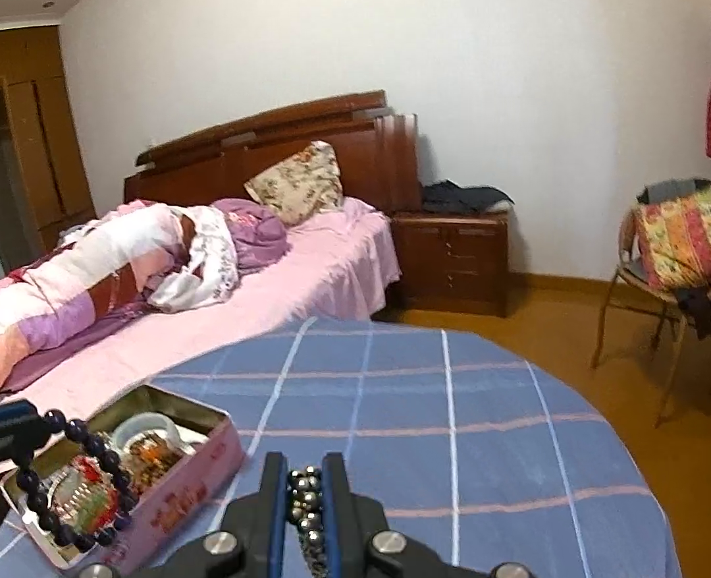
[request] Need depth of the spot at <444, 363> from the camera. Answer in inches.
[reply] 16.7 in.
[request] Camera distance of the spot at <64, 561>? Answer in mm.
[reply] 197 mm.
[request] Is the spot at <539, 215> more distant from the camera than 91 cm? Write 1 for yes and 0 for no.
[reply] 1
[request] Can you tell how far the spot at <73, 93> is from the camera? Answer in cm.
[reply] 250.5 cm.
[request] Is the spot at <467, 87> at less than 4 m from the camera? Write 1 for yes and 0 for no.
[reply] 1
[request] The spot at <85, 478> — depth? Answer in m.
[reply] 0.274 m.
